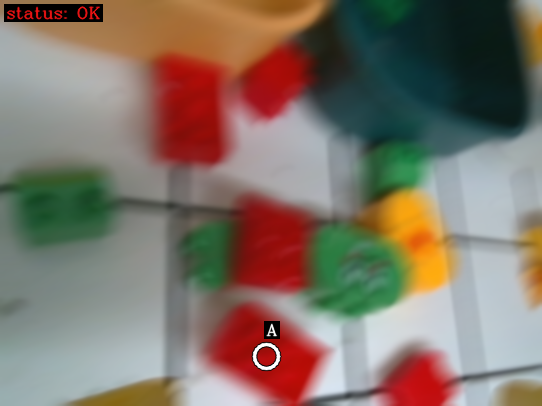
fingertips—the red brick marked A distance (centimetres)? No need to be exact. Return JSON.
{"value_cm": 10}

